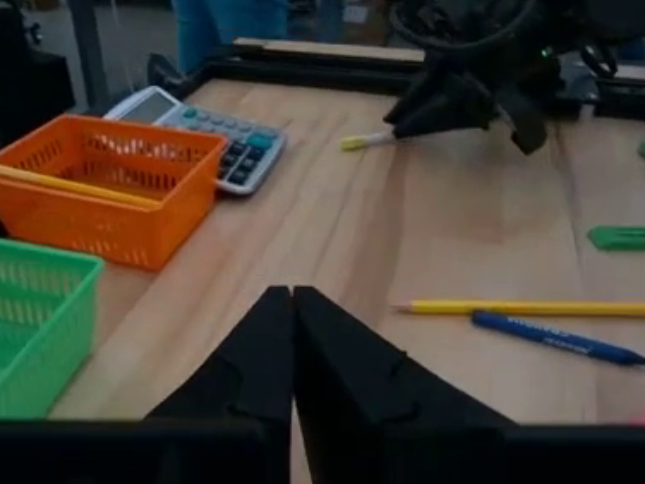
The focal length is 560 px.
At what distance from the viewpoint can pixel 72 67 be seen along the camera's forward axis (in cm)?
274.3

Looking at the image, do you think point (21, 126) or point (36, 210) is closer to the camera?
point (36, 210)

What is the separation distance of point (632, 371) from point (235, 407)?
1.005 ft

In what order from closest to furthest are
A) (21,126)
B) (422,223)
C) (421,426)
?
(421,426), (422,223), (21,126)

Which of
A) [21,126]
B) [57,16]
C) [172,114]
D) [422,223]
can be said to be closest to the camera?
[422,223]

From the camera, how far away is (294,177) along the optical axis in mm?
472

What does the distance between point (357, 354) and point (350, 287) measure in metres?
0.280

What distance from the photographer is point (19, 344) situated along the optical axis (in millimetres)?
295

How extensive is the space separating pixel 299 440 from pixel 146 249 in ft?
0.513

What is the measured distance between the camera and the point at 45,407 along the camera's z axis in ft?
0.840

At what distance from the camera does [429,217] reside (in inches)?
16.97

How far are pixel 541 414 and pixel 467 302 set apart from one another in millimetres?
77

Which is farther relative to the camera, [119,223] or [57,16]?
[57,16]

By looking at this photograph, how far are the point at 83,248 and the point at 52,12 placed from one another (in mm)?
3721

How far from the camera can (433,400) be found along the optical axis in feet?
0.215

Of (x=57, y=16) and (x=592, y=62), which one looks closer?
(x=592, y=62)

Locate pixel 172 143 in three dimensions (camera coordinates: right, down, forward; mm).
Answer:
(-115, -76, 412)

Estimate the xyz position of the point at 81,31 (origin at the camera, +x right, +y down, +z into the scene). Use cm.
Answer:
(-115.9, -101.3, 250.7)

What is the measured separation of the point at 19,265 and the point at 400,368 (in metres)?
0.272

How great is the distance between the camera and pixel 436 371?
305mm

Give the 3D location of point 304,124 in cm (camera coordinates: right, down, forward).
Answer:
(-2.0, -12.0, 56.7)

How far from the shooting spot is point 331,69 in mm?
670

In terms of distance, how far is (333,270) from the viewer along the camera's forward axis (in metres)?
0.371
